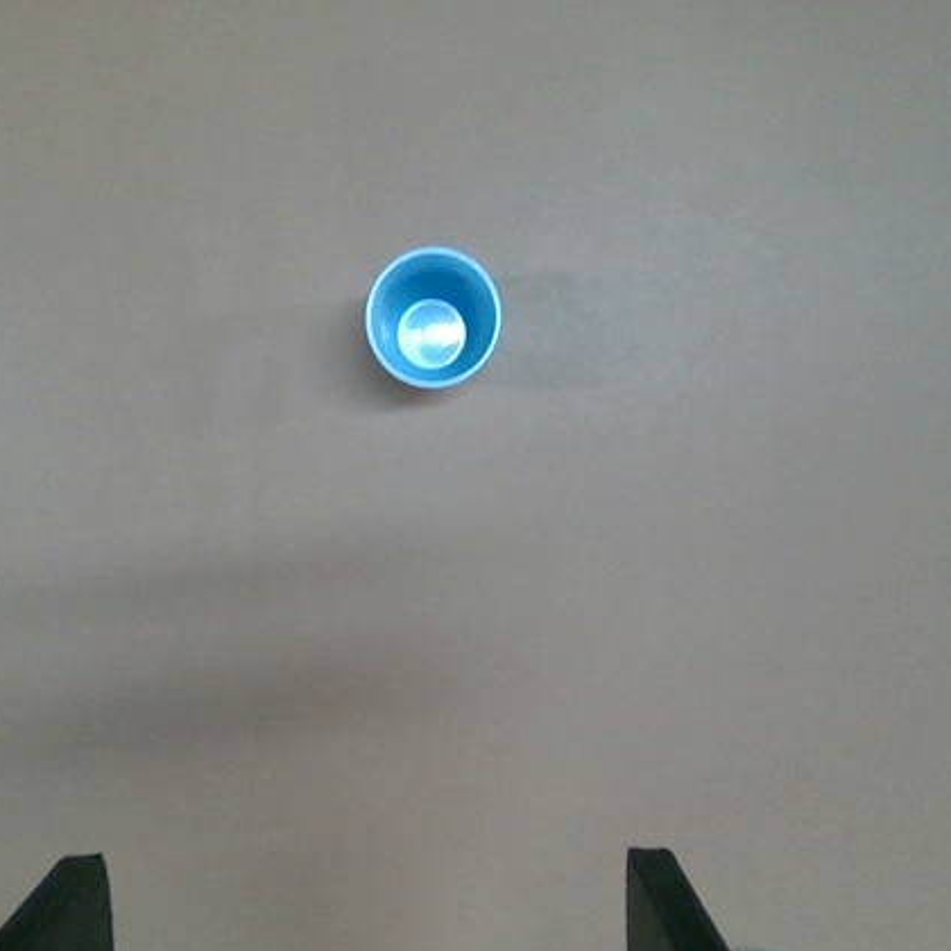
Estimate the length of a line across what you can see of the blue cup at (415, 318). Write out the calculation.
Actual size: about 8.8 cm
Opposite edges: (365, 318), (501, 318)
Size in pixels = 501 - 365 = 136 px
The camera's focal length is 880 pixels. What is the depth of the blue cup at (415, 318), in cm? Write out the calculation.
Distance = focal length * actual size / size in pixels = 880 * 8.8 / 136 = 56.9 cm
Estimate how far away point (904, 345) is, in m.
0.607
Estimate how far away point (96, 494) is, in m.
0.628
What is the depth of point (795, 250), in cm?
59.9
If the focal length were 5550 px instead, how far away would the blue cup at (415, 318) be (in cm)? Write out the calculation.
Distance = focal length * actual size / size in pixels = 5550 * 8.8 / 136 = 359.1 cm
